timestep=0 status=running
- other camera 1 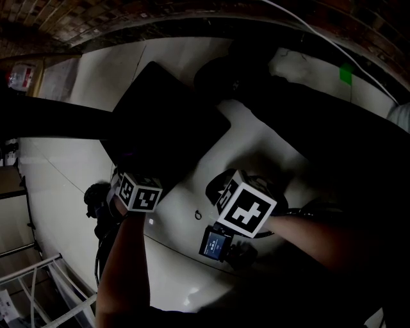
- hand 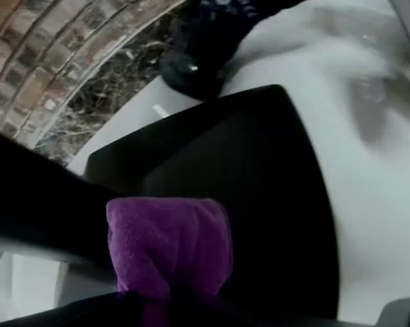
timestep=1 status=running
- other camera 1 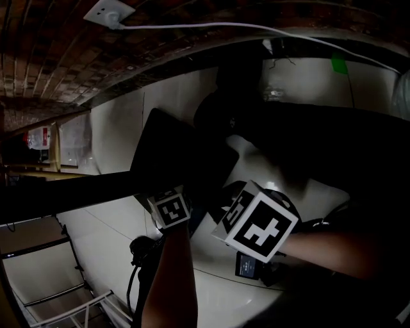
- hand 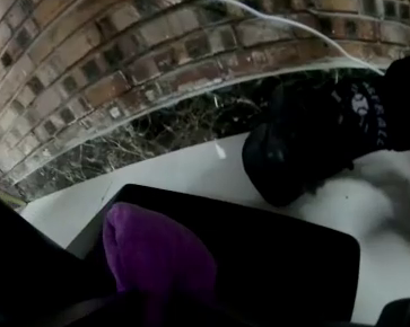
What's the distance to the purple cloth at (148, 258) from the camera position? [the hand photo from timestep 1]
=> 3.4 inches
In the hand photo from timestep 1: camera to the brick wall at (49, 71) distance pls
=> 12.0 inches
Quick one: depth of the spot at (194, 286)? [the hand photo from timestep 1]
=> 3.7 inches
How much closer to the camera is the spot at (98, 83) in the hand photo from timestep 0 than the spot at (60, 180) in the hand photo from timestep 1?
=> 3.7 inches
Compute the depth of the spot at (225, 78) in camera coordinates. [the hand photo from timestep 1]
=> 14.8 inches
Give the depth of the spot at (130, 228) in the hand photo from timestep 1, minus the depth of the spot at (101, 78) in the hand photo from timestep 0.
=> -11.1 inches
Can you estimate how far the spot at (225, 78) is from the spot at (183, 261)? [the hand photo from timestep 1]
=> 14.9 inches
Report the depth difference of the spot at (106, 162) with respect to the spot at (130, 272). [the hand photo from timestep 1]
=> 14.7 inches
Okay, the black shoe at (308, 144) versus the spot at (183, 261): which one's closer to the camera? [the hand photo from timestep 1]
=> the spot at (183, 261)
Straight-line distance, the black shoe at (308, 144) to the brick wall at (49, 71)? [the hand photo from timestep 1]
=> 21.1 inches
